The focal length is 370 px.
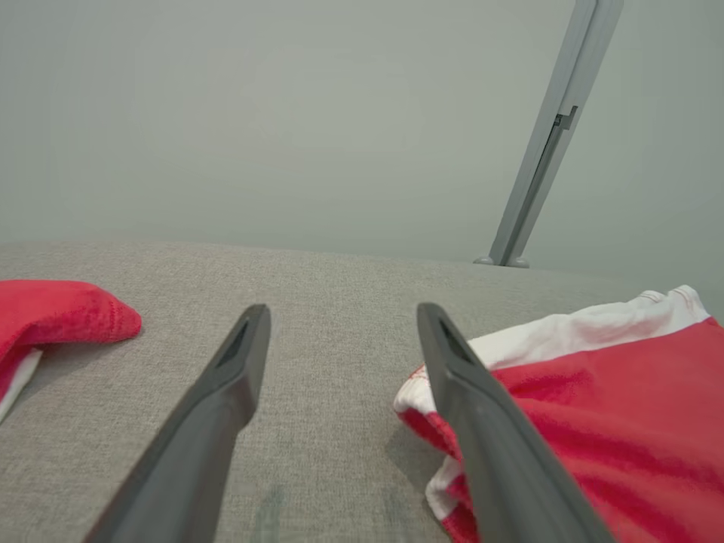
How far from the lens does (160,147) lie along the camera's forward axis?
557mm

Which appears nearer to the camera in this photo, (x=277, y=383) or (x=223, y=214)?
(x=277, y=383)

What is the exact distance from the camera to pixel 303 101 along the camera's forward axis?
54.2 centimetres

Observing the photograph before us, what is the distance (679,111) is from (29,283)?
83.0 cm

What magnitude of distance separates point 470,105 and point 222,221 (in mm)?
433

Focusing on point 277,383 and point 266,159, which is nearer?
point 277,383

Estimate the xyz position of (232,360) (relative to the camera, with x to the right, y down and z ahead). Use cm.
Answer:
(-2.9, 2.0, 8.0)

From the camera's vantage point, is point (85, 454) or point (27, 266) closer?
point (85, 454)

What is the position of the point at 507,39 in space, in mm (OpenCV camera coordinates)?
(200, -320, 520)

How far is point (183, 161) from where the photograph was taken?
57.0 cm

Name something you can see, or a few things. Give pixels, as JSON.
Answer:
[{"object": "garment", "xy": [624, 408]}]

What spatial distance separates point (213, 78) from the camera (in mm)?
519

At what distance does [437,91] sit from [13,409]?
575 mm

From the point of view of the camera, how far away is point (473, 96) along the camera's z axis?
1.817 feet

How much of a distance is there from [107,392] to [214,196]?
47.4 cm

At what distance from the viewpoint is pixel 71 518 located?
12.7cm

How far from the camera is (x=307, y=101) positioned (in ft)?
1.78

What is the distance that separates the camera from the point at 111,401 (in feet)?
0.57
